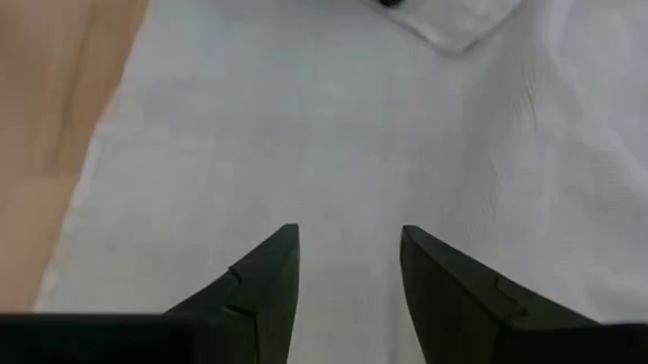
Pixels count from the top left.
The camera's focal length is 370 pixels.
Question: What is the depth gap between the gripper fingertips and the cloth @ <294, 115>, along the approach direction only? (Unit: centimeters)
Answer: 8.8 centimeters

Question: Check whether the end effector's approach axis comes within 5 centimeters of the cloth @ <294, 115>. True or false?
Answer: true

